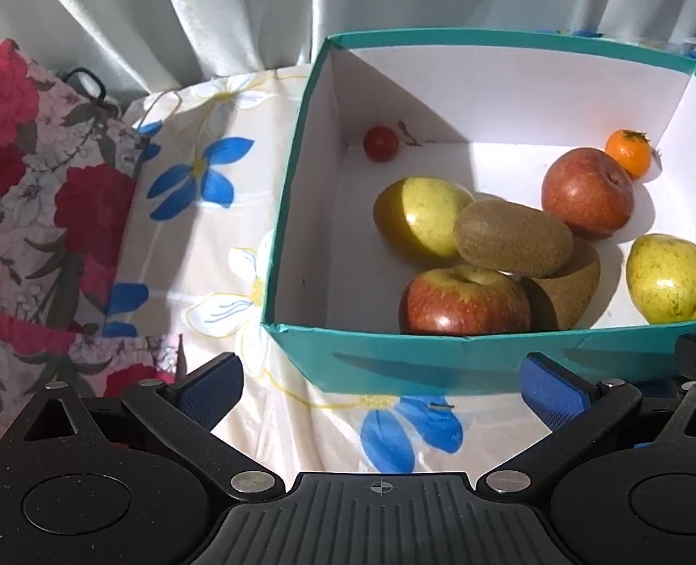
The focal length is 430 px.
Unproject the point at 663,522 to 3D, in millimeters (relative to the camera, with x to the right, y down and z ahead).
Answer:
(45, 36, 43)

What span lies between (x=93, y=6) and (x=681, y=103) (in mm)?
536

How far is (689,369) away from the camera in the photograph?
0.127 m

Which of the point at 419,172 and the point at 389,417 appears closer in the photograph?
the point at 389,417

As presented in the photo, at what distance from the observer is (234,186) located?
0.349 m

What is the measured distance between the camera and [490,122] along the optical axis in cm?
31.3

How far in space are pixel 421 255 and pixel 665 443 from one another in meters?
0.202

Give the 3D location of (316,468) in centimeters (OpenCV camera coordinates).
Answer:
(-2.0, 11.1, 24.1)

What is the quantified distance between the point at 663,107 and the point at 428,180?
21.9 cm

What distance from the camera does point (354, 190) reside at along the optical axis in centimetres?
32.9

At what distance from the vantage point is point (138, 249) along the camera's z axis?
336 mm

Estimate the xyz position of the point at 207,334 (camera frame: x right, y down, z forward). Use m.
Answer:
(-0.098, 0.037, 0.290)

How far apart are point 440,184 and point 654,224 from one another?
188mm

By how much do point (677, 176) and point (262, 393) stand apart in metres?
0.362

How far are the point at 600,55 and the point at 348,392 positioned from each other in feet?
0.941

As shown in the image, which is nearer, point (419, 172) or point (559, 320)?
point (559, 320)

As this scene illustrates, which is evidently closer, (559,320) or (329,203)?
(559,320)

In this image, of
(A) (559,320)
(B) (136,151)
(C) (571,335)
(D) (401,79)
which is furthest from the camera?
(B) (136,151)

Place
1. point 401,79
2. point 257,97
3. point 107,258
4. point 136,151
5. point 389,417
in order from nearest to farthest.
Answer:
point 389,417 → point 401,79 → point 107,258 → point 136,151 → point 257,97

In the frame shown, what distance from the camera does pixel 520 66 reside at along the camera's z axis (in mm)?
260

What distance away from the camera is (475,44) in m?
0.251

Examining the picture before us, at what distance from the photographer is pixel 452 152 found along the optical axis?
333 mm

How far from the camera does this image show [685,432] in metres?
0.064
